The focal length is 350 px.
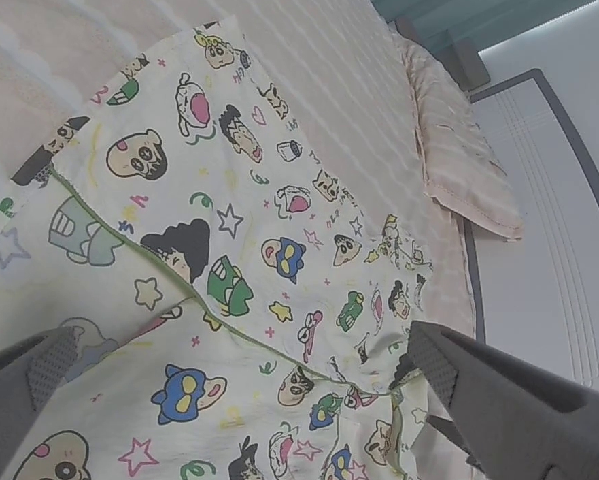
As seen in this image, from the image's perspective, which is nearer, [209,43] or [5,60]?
[5,60]

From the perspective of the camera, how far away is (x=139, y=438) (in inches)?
7.22

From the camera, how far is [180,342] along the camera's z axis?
221mm

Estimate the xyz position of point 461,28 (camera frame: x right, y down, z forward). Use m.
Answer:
(0.818, -0.958, 1.434)

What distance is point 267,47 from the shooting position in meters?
0.404

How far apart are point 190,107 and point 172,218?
0.101 metres

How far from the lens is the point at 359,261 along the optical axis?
0.442 m

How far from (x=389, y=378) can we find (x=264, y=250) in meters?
0.261

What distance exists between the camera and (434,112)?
0.930 meters

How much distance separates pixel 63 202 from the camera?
17.9 cm

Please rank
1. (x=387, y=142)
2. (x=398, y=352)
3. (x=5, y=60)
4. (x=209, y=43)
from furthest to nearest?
(x=387, y=142) → (x=398, y=352) → (x=209, y=43) → (x=5, y=60)

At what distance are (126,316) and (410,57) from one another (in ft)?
3.957

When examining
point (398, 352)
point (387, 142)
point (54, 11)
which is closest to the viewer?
point (54, 11)

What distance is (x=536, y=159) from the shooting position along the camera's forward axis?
1.054m

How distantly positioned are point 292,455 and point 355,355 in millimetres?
139

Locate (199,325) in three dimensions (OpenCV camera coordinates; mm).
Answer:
(-66, 60, 236)

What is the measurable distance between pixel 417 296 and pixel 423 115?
57.6 cm

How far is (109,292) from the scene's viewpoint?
197mm

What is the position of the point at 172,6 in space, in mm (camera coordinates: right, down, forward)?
(-120, -224, 276)

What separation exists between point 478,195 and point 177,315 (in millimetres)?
903

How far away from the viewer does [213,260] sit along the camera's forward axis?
25.8cm

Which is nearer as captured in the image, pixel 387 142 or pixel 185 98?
pixel 185 98
